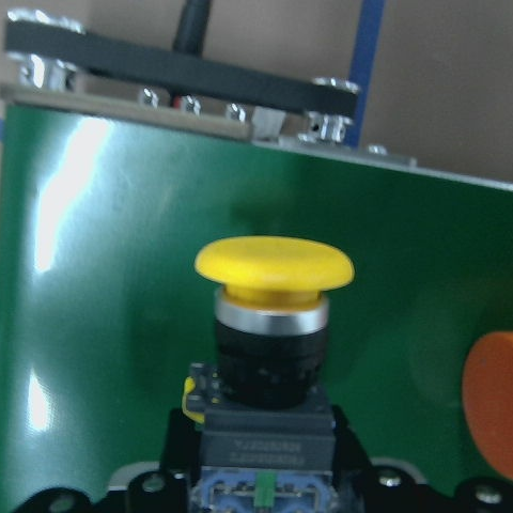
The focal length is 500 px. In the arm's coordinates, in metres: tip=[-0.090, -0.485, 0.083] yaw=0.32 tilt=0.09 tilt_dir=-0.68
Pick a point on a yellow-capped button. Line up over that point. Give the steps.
Yellow-capped button: pixel (274, 266)
Going straight down, the gripper lands at: (254, 436)
Error right in the picture ≈ 0.002 m
Error up in the picture ≈ 0.061 m
Picture right, in the arm's axes = (cos(yaw), sin(yaw)) = (cos(0.32), sin(0.32)) = (0.949, 0.315)
Picture up, in the arm's axes = (-sin(yaw), cos(yaw)) = (-0.315, 0.949)
Move = error right · picture right + error up · picture up = 0.002 · (0.949, 0.315) + 0.061 · (-0.315, 0.949) = (-0.017, 0.059) m
Goal = tip + move = (-0.090, -0.485) + (-0.017, 0.059) = (-0.107, -0.426) m
Length of the move = √((-0.017)² + 0.059²) = 0.061 m
Lined up before the move (within 0.02 m)? 0.061 ≥ 0.02, so no
